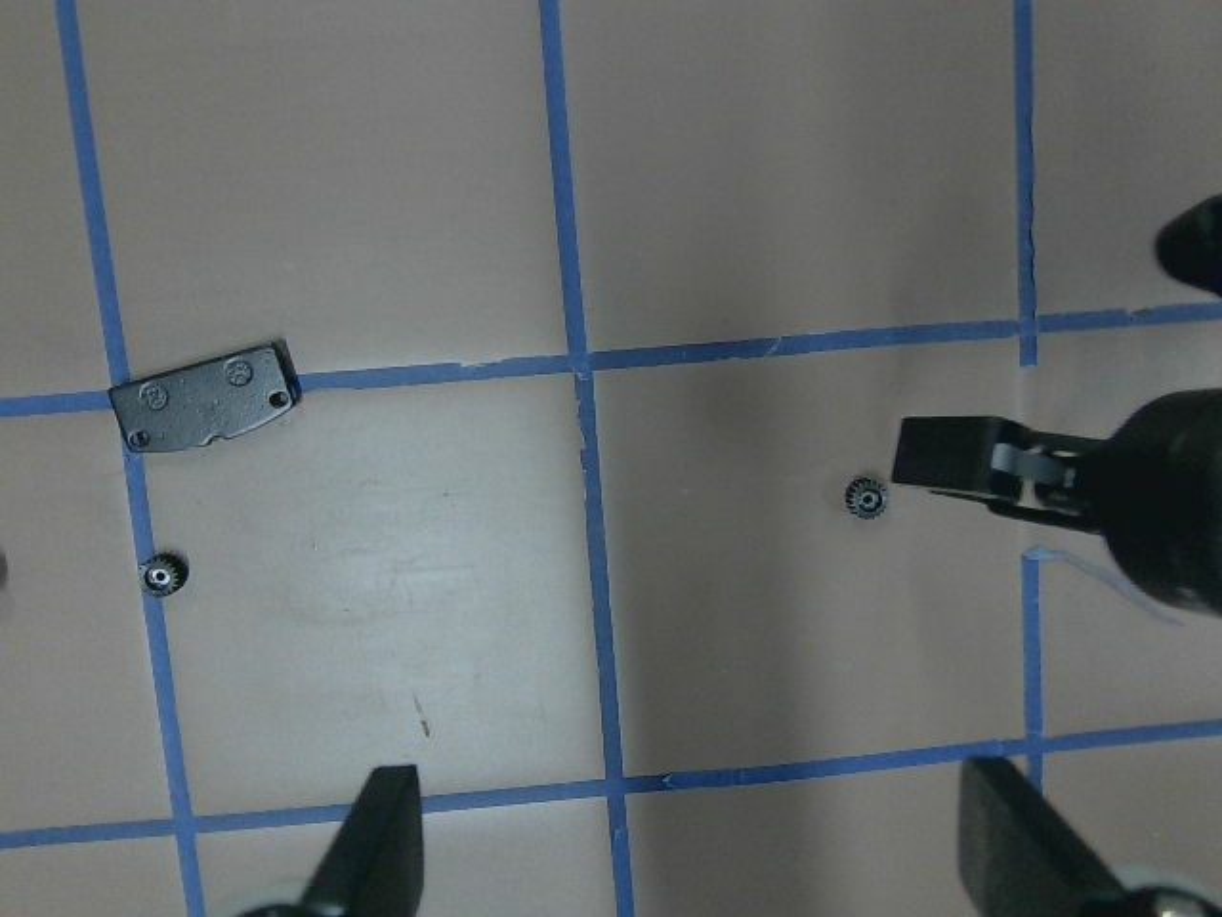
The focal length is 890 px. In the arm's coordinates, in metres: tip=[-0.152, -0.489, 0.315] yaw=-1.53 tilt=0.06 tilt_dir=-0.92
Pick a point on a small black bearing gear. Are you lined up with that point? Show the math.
Small black bearing gear: at (163, 574)
Going straight down, the gripper lands at: (615, 521)
Offset right in the picture ~ -0.241 m
Offset up in the picture ~ -0.021 m
Picture right, in the arm's axes = (cos(yaw), sin(yaw)) = (cos(-1.53), sin(-1.53)) = (0.041, -0.999)
Picture up, in the arm's axes = (-sin(yaw), cos(yaw)) = (0.999, 0.041)
Move = offset right * picture right + offset up * picture up = -0.241 * (0.041, -0.999) + (-0.021) * (0.999, 0.041) = (-0.031, 0.240) m
Target = tip + move = (-0.152, -0.489) + (-0.031, 0.240) = (-0.183, -0.249) m
Length of the move = sqrt((-0.031)**2 + 0.240**2) = 0.242 m
Lined up (within 0.02 m)? 0.242 >= 0.02, so no
